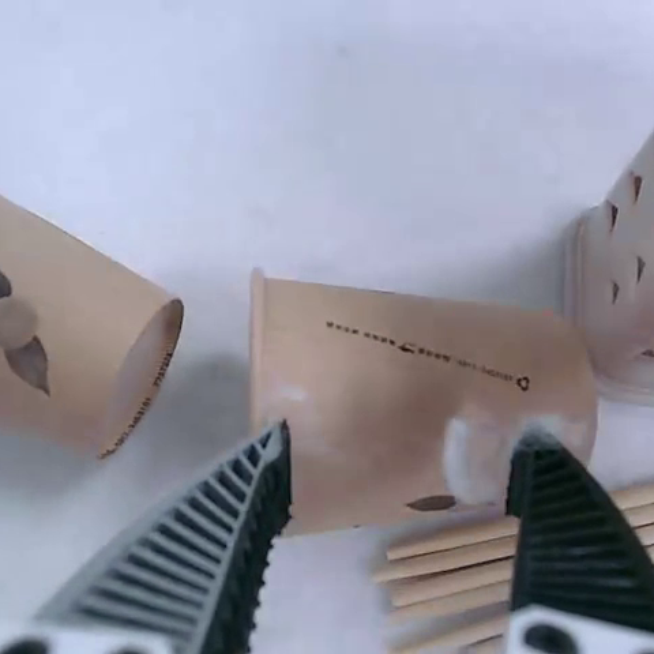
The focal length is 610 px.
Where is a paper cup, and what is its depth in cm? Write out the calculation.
Position in the image: (420, 395)
Edges: (250, 403), (597, 403)
Span in pixels = 597 - 250 = 347 px
Physical span: about 8.4 cm
Distance = focal length * physical span / span in pixels = 610 * 8.4 / 347 = 14.8 cm
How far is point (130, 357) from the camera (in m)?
0.161
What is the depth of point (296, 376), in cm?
13.6
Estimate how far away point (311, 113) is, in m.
0.239
